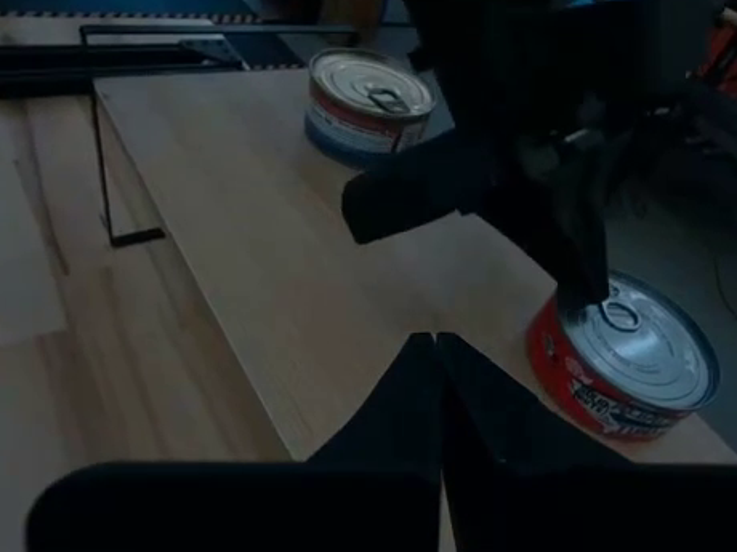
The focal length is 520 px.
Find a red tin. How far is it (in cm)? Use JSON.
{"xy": [636, 359], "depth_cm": 24.3}
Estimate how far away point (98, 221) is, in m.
0.441
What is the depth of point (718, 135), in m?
2.556
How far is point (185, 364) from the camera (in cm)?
37.2
